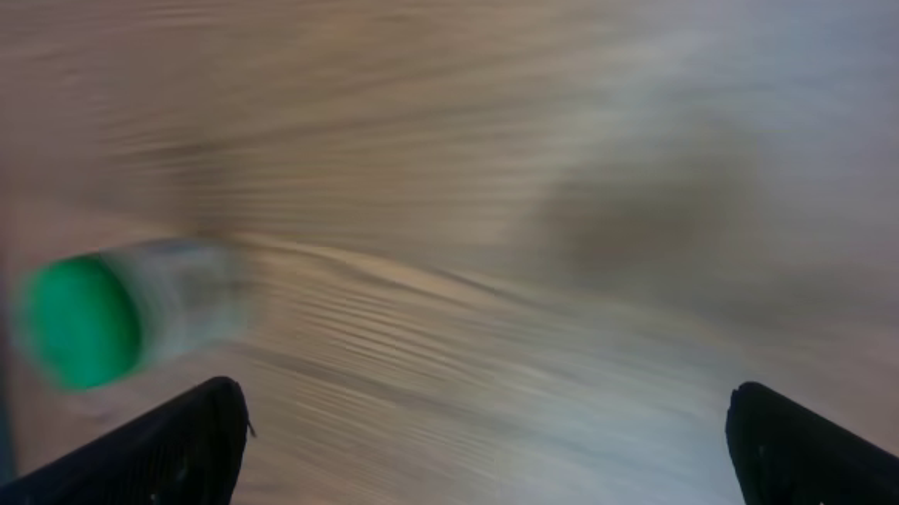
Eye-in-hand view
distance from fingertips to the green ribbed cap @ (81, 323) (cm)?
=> 24.2 cm, roughly.
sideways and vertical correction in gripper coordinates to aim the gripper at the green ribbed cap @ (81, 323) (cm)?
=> The gripper should go 19.6 cm left and 7.0 cm down.
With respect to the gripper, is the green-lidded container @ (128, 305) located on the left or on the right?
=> Left, no doubt.
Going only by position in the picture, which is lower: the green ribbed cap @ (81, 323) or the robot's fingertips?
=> The robot's fingertips are lower in the picture.
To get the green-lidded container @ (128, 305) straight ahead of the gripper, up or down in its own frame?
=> The gripper should go down.
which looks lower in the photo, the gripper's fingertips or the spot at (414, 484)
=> In the photo, the spot at (414, 484) appears lower than the gripper's fingertips.
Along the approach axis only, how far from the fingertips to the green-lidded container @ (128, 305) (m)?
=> 0.129 m from the fingertips.
